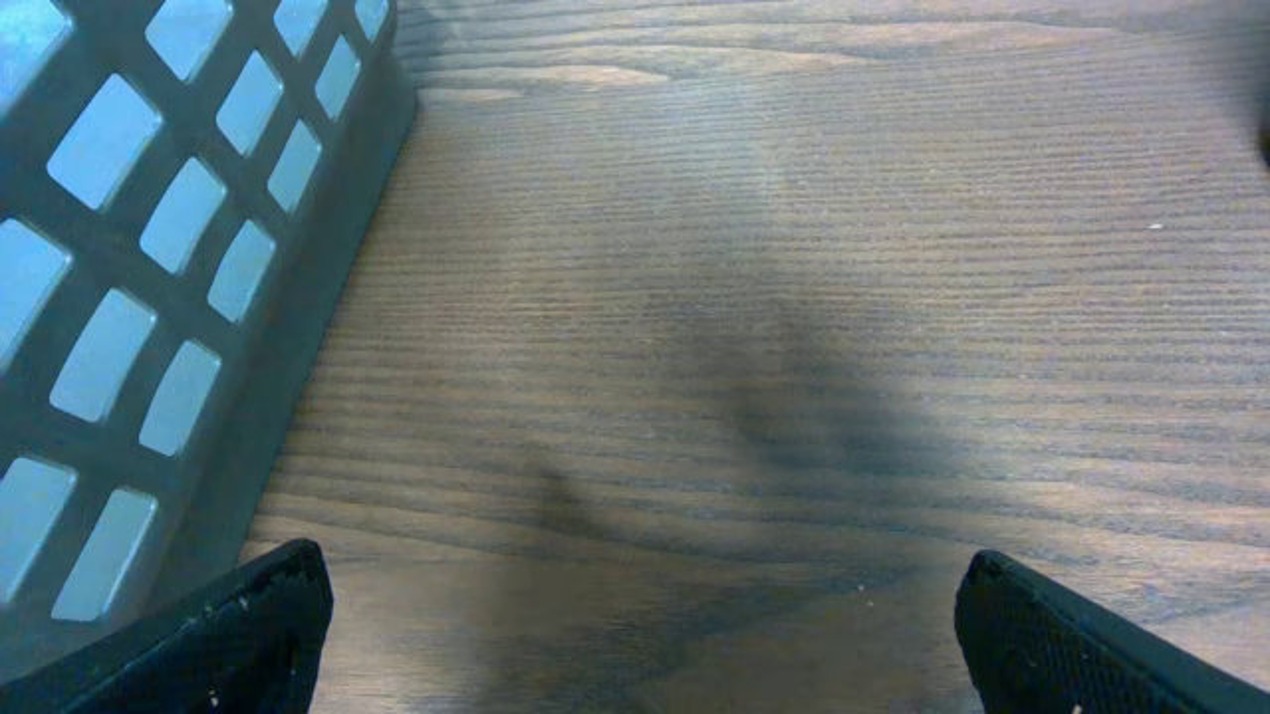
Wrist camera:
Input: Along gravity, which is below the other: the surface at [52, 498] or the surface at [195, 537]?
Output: The surface at [195, 537].
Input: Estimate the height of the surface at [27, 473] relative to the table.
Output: About 73 millimetres.
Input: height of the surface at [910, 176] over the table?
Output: About 0 millimetres.
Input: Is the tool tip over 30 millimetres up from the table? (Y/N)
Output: Y.
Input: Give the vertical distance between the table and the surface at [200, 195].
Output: About 72 millimetres.
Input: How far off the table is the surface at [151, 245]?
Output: About 78 millimetres.
